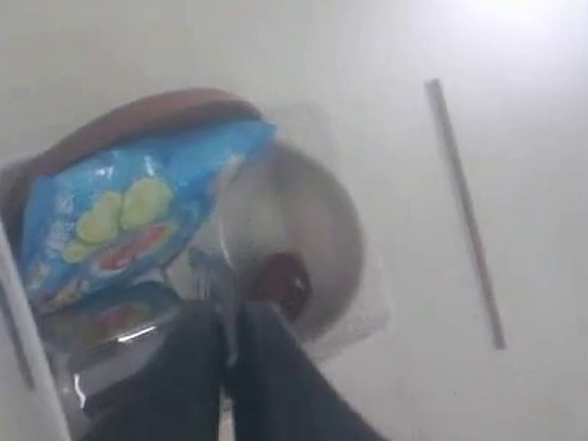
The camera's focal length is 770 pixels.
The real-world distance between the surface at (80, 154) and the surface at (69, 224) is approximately 2.9 centimeters.
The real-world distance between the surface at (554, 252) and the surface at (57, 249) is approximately 56.3 centimeters.
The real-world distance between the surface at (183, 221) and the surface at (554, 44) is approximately 62.1 centimeters.
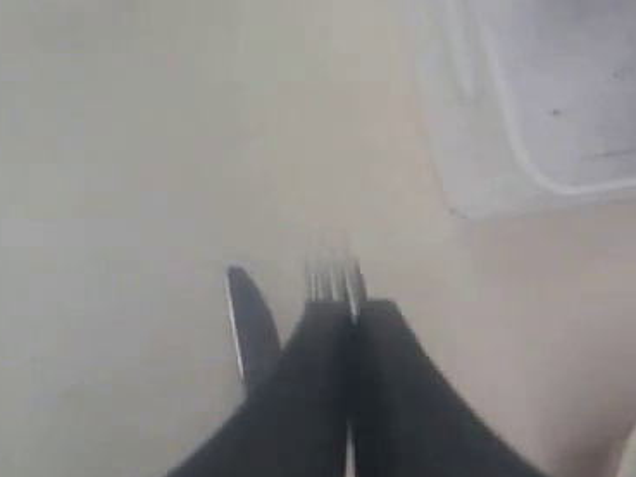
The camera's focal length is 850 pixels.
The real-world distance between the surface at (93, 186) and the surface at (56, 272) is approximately 3.5 centimeters.
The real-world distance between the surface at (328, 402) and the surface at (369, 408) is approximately 0.4 centimeters.
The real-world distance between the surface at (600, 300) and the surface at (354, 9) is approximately 16.7 centimeters.
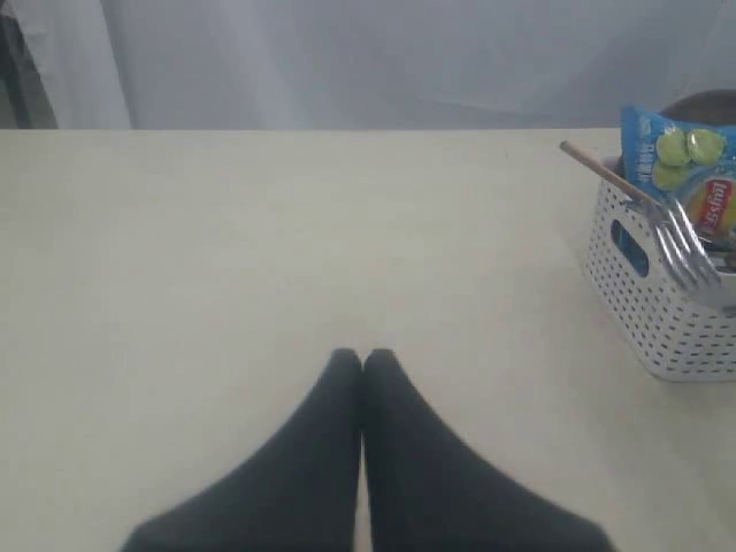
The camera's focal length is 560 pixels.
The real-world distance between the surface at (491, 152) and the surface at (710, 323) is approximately 35.4 centimeters.
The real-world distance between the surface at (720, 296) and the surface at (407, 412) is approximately 29.7 centimeters.
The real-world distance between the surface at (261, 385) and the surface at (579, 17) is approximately 65.1 centimeters.
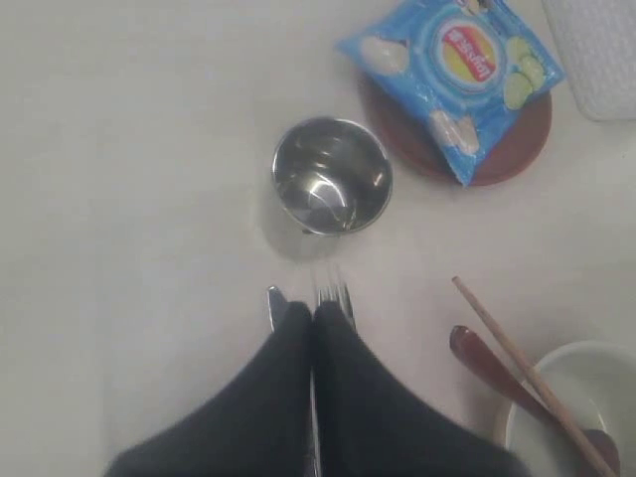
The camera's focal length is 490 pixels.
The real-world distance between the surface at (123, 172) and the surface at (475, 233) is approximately 25.0 centimeters.
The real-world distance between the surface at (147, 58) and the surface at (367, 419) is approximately 34.2 centimeters.
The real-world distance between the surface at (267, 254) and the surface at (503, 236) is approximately 17.6 centimeters.
